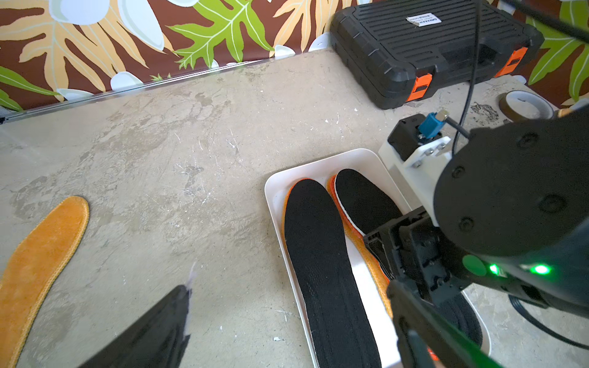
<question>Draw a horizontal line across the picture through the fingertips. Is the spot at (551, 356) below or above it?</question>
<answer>below</answer>
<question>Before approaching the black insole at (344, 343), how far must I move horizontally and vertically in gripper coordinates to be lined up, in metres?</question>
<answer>0.057 metres right and 0.163 metres down</answer>
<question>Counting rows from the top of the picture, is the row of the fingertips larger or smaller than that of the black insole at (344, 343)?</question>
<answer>smaller</answer>
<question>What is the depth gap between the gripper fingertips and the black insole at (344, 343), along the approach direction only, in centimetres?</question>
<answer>6.4 centimetres</answer>
